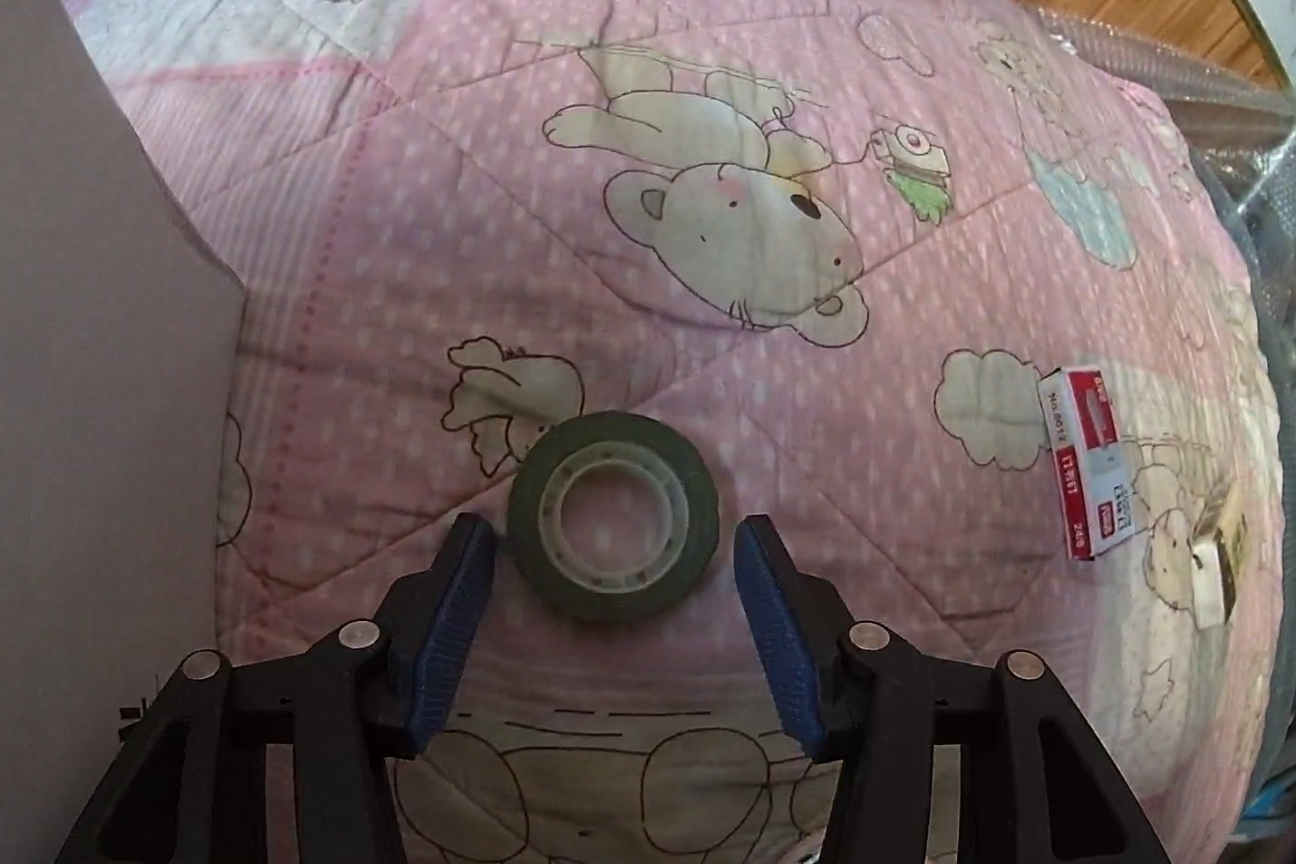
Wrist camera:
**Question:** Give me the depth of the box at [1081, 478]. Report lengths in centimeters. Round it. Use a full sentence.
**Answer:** The z-distance from the camera to the box at [1081, 478] is 14 centimeters.

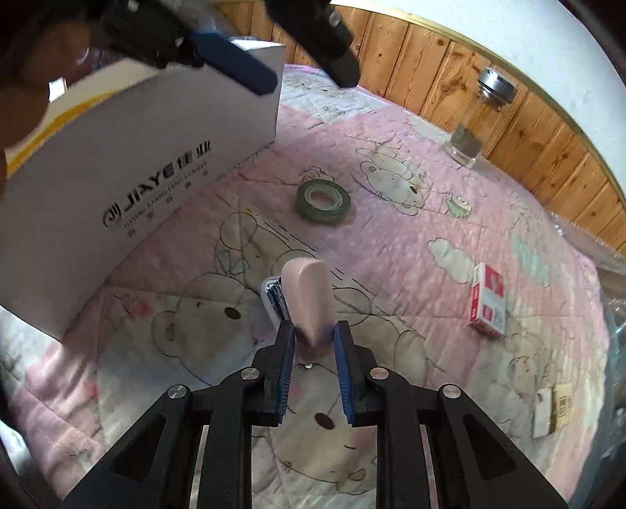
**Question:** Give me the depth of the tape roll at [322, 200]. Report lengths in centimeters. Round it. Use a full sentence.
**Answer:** The z-distance from the camera to the tape roll at [322, 200] is 21 centimeters.

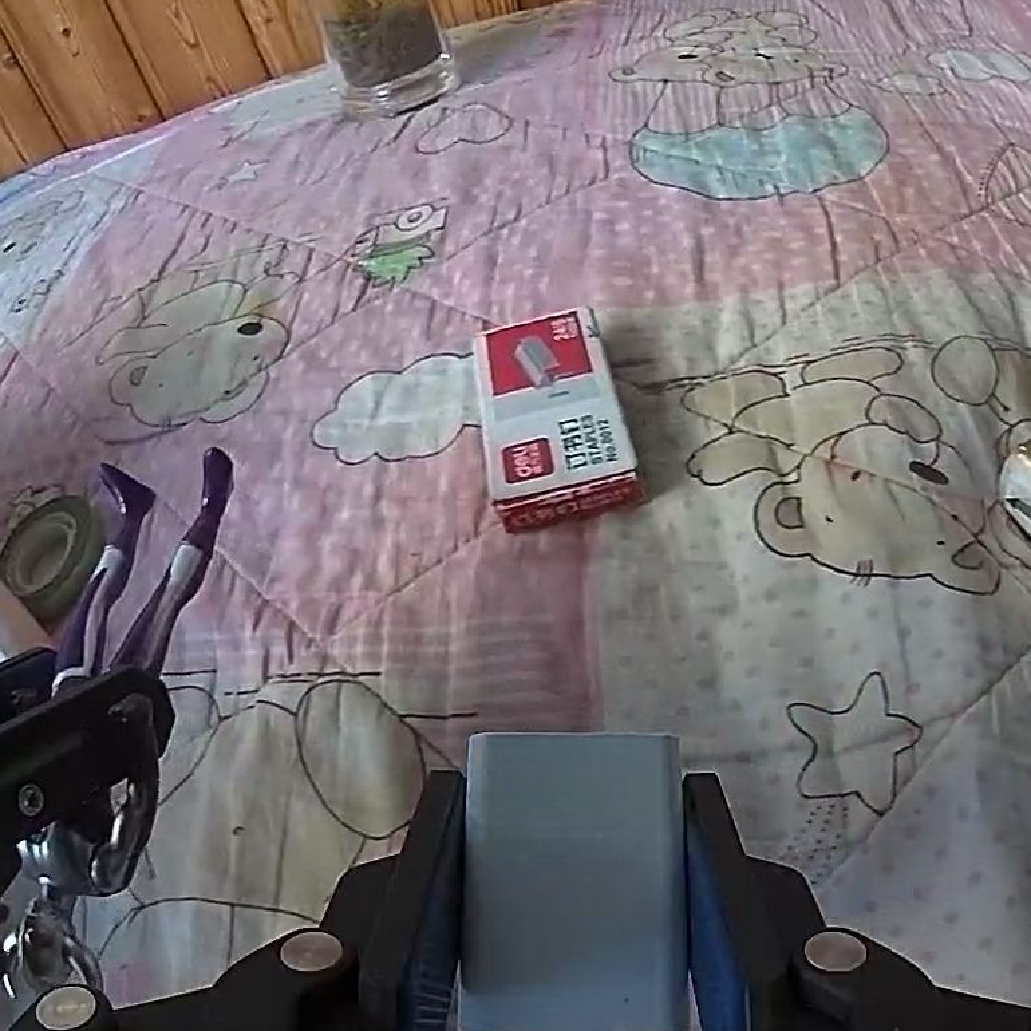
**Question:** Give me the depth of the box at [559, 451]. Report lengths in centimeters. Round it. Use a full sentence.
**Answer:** The z-distance from the camera to the box at [559, 451] is 21 centimeters.

